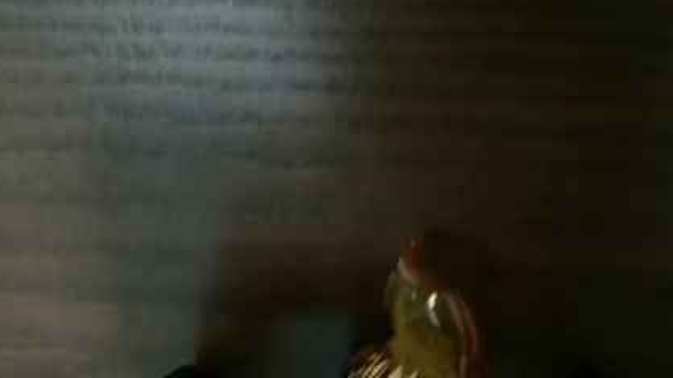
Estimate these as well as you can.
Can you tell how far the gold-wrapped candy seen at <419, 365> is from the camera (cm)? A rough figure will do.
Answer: 8
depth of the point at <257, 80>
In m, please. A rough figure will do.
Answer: 0.08
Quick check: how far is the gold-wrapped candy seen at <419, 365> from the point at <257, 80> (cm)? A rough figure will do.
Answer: 5
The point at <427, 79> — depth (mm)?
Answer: 76
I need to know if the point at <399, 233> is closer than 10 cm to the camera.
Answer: yes
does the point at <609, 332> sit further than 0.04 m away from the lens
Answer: yes
